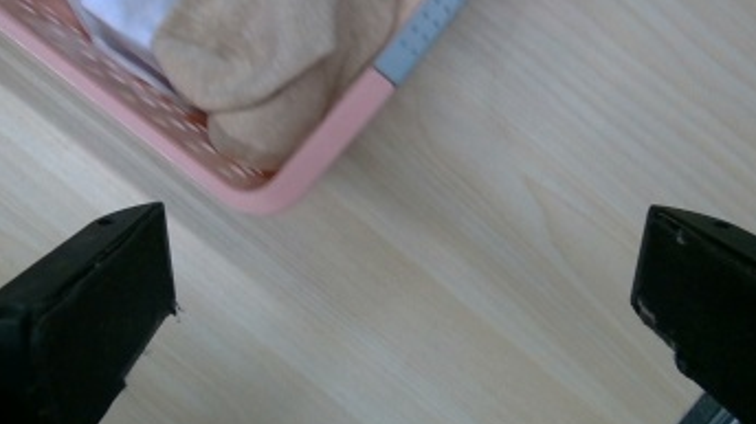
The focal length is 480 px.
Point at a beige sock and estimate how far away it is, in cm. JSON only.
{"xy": [247, 34], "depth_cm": 20.6}
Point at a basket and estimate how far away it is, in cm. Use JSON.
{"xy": [9, 7], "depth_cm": 16.9}
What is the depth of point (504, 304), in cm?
24.5
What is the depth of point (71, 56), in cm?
16.8
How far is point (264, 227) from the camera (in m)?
0.242
